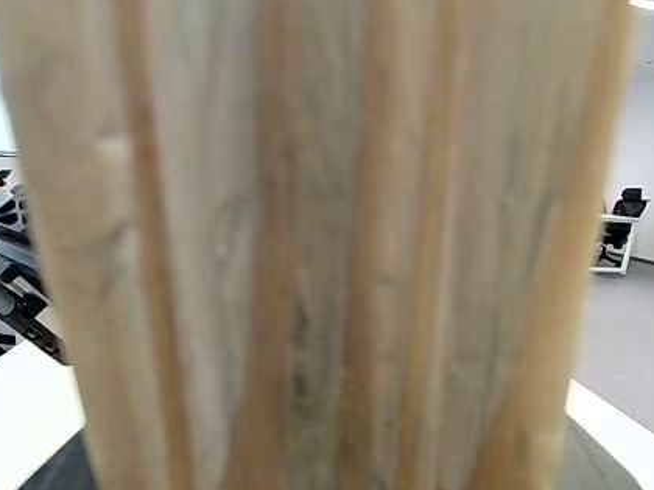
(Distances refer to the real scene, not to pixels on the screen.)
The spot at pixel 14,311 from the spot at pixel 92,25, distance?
Around 202 millimetres, point to point.
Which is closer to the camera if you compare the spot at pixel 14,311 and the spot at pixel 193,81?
Pretty sure it's the spot at pixel 193,81.
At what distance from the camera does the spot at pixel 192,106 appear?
Maybe 42 millimetres.
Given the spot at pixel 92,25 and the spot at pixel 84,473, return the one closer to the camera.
The spot at pixel 92,25 is the nearer one.
